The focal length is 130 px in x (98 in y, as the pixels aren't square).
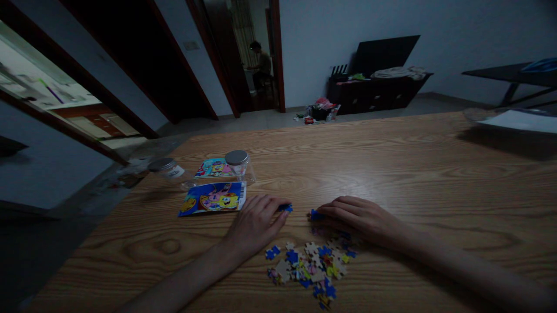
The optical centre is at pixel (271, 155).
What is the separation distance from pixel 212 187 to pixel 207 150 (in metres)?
0.24

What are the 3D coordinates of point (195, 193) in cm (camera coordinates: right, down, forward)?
(-20.3, 13.4, 36.2)

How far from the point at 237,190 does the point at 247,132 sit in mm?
409

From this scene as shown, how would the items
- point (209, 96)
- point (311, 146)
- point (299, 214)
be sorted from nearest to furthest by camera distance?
1. point (299, 214)
2. point (311, 146)
3. point (209, 96)

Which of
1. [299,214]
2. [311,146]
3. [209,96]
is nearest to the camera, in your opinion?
[299,214]

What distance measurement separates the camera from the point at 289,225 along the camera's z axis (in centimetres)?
27.9

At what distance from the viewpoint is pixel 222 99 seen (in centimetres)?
216.4

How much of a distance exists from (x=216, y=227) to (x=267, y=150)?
329mm

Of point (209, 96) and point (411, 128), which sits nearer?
point (411, 128)

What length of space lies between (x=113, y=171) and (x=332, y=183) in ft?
8.49

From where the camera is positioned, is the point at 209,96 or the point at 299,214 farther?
the point at 209,96

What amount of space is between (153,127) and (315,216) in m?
2.83

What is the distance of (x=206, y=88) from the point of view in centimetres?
204.2

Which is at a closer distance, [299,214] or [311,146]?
[299,214]

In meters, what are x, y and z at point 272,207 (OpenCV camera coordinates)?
(0.003, 0.132, 0.262)

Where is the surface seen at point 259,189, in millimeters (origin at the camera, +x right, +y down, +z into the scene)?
(-33, 119, 364)

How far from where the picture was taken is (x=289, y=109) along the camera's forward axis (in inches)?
99.93

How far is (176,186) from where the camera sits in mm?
396

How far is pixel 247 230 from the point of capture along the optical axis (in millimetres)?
238

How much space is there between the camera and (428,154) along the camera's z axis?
1.301 ft

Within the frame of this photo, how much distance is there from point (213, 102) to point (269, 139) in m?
2.14

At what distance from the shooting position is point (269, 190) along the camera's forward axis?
358 mm

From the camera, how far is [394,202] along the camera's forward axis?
29.6 cm
